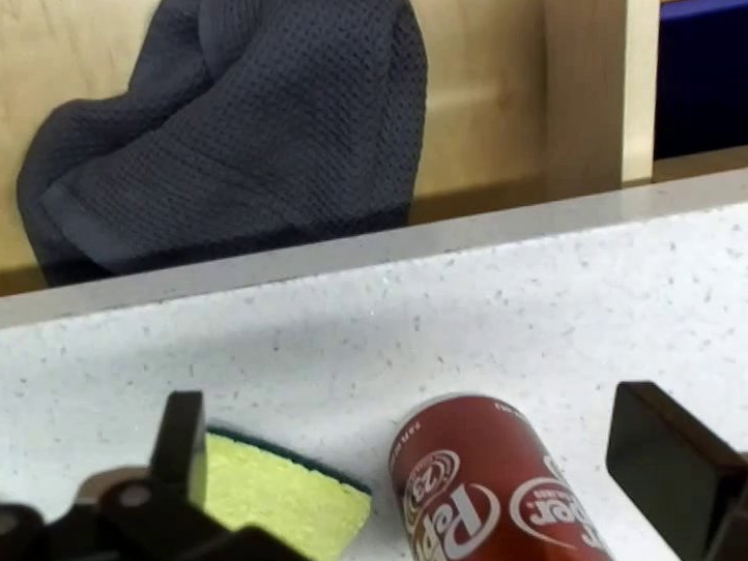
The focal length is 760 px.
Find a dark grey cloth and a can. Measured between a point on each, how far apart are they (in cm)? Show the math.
Dark grey cloth: pixel (248, 154), depth ≈ 35.2 cm
Can: pixel (496, 524), depth ≈ 23.4 cm
Gap in the image plane ≈ 16.3 cm
Depth gap = 35.2 - 23.4 = 11.8 cm
Total distance = √(gap in the image plane² + depth gap²) = √(16.3² + 11.8²) = 20.1 cm
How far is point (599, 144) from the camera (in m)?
0.334
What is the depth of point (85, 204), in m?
0.375
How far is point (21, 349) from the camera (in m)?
0.273
